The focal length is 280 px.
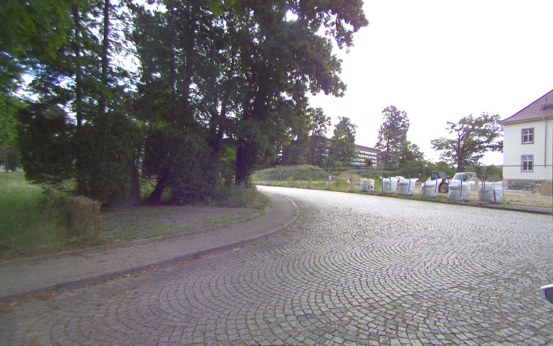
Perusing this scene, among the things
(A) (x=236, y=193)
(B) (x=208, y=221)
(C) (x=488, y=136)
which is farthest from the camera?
(C) (x=488, y=136)

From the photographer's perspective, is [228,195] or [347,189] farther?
[347,189]

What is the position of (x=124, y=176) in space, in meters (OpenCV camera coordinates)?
(-5.35, 0.06, 9.83)

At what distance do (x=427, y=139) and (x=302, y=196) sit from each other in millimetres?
74183

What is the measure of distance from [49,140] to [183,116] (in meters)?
4.68

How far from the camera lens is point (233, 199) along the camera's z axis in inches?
515

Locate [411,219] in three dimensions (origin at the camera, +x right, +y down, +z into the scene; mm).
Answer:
(4502, 1437, 9627)

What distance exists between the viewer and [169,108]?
1246cm

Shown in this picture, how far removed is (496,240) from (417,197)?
40.0 feet

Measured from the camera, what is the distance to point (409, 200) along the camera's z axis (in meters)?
15.7

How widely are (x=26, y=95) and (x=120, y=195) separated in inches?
158

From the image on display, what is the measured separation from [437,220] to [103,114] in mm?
11154

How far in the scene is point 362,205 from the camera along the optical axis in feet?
44.2

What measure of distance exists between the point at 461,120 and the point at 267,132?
8106cm

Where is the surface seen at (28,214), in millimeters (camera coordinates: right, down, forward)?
(-6330, 972, 7190)

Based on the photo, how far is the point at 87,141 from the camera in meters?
8.78

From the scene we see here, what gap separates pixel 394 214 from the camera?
10808mm

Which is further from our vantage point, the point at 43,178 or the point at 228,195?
the point at 228,195

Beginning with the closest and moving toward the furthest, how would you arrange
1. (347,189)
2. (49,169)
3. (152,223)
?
(152,223), (49,169), (347,189)

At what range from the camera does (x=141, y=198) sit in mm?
12577

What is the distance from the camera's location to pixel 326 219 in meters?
9.96

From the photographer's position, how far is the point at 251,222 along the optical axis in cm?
857

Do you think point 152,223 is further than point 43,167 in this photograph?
No
